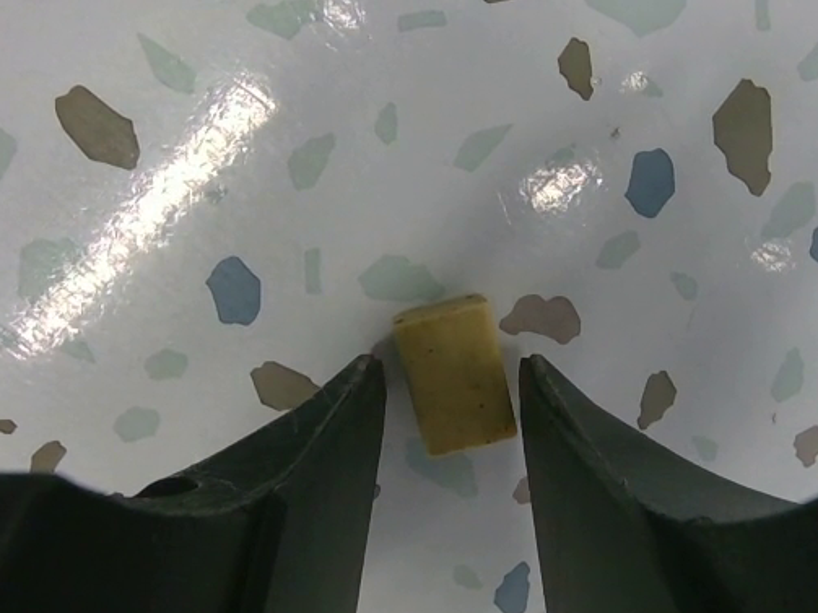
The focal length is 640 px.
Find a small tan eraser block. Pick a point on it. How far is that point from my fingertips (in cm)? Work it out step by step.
Where the fingertips would meet: at (445, 369), depth ~ 14.9 cm
Small tan eraser block: at (451, 374), depth ~ 14.1 cm
Forward = object depth - fingertip depth = 14.1 - 14.9 = -0.8 cm
Right of the fingertips ~ 0.1 cm
Down from the fingertips ~ 0.0 cm
Total distance = sqrt(forward**2 + right**2 + down**2) = sqrt((-0.8)**2 + 0.1**2 + 0.0**2) = 0.8 cm
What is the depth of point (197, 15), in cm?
13.7
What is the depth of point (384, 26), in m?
0.140
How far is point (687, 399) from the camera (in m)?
0.161
